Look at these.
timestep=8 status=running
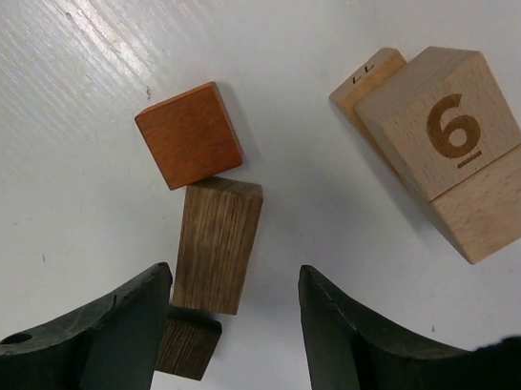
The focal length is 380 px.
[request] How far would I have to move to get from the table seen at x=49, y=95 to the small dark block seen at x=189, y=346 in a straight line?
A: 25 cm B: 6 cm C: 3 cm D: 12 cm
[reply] D
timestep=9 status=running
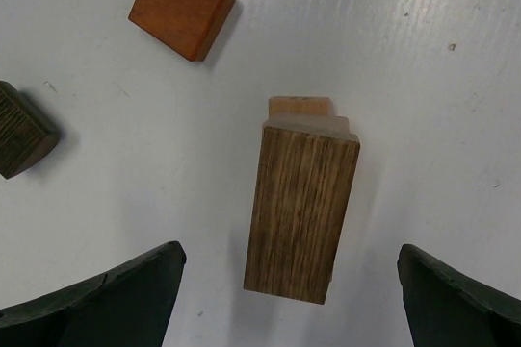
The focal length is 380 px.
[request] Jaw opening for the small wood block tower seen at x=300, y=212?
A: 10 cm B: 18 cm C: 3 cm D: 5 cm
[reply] C
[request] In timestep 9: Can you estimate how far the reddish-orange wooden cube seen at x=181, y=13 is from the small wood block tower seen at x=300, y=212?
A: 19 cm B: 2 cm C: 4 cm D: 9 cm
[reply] D
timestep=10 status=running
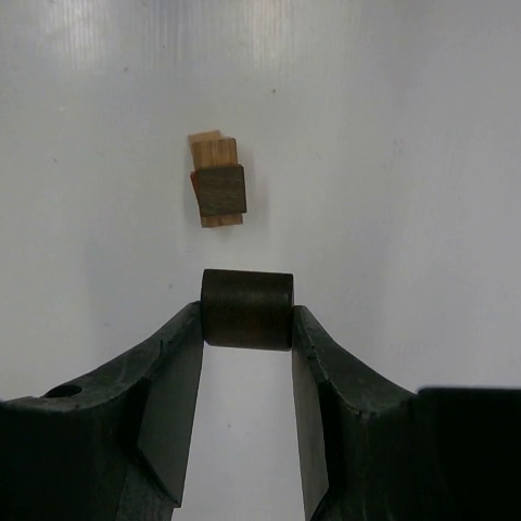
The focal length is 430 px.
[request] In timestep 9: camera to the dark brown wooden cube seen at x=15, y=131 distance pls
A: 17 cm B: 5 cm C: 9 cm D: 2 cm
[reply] A
